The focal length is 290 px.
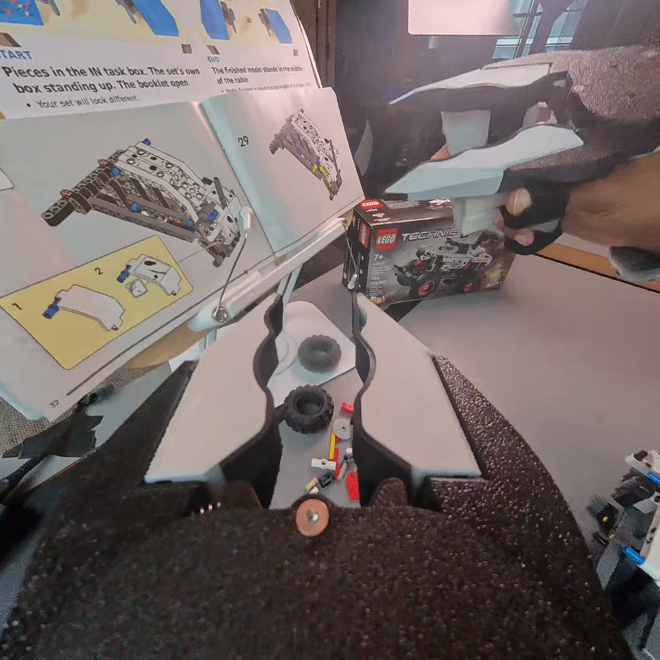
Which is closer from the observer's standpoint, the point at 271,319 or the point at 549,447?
the point at 271,319

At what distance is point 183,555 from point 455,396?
0.070m

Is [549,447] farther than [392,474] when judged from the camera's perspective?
Yes

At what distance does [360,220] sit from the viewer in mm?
419

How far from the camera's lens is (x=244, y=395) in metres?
0.081

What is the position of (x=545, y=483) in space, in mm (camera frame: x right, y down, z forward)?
(44, 32, 62)

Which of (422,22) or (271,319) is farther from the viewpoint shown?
(422,22)

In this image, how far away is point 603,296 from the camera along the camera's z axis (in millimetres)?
520

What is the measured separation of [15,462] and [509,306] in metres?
0.669

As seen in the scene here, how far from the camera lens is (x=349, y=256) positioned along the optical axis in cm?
47.9

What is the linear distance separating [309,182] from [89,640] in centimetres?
31.9

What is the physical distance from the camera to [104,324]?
0.164 meters

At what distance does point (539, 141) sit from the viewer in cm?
16.1

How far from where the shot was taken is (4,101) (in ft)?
0.454

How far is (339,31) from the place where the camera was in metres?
3.501

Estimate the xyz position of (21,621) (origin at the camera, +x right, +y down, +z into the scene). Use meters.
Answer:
(-0.045, 0.043, 0.042)

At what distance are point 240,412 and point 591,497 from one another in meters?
0.364

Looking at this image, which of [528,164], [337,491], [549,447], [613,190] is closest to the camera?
[528,164]

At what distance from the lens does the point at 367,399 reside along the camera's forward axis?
0.080m

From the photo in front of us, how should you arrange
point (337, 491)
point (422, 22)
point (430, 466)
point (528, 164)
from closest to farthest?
point (430, 466) < point (528, 164) < point (337, 491) < point (422, 22)

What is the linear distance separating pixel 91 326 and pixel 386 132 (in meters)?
2.610

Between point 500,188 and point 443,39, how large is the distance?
0.482m

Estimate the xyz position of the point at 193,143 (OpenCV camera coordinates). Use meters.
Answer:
(-0.098, -0.133, 0.208)
